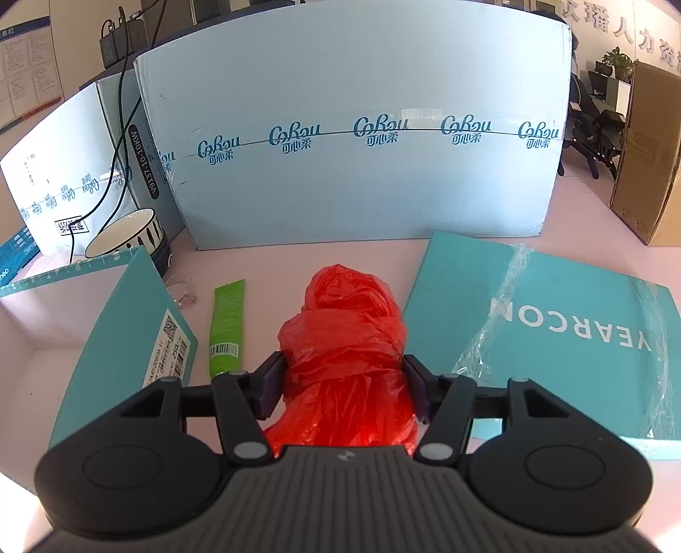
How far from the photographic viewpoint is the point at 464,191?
12.65 inches

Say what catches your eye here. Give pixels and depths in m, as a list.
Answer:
- green tube [228,326]: 0.284 m
- teal lid [553,336]: 0.210 m
- crumpled red plastic bag [347,340]: 0.119 m

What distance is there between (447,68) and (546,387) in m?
0.282

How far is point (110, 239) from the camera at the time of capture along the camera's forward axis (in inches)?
13.57

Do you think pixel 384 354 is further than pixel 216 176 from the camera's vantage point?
No

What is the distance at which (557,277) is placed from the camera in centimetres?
25.7

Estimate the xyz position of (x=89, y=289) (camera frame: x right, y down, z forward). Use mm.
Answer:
(-238, 6, 228)

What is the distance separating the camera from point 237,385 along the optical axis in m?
0.085

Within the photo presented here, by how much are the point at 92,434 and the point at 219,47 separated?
326 mm

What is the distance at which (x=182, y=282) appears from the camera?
0.358m

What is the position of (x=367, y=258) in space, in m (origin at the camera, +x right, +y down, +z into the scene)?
(0.028, -0.027, 0.355)

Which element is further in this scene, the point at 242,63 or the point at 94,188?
the point at 94,188

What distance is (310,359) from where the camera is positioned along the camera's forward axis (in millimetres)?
115

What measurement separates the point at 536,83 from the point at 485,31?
0.075m

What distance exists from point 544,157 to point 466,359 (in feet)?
0.815

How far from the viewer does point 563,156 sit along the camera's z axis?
0.591 meters

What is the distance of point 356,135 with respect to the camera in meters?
0.290
